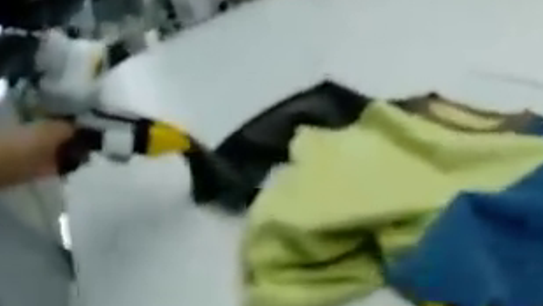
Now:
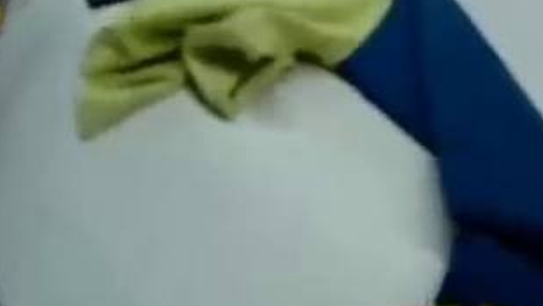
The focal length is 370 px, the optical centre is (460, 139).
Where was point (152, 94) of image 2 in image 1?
[343, 293]
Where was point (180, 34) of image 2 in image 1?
[362, 232]
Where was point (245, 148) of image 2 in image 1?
out of view
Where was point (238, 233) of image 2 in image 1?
out of view
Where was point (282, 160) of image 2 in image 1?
out of view
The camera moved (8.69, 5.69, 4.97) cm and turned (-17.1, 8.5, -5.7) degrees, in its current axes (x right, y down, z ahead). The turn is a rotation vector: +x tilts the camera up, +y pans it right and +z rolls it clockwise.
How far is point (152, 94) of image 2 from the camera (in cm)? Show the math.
In image 1: (343, 293)
Lens distortion: too large to triangulate
Estimated depth: about 18.5 cm
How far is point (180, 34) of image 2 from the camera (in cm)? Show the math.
In image 1: (362, 232)
Lens distortion: too large to triangulate
Estimated depth: about 19.7 cm
